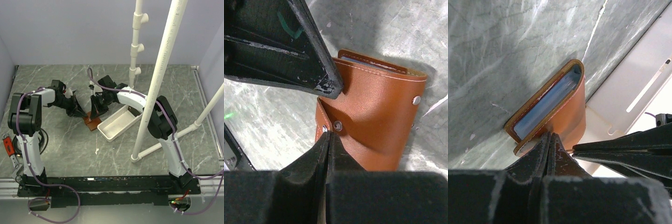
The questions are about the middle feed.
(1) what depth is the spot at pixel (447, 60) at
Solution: 11.8 cm or so.
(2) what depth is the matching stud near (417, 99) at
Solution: 12.6 cm or so.
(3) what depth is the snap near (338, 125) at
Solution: 15.8 cm or so.
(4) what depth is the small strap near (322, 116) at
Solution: 15.5 cm or so.
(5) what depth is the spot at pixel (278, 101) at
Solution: 25.1 cm or so.
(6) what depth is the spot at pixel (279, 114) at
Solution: 26.0 cm or so.
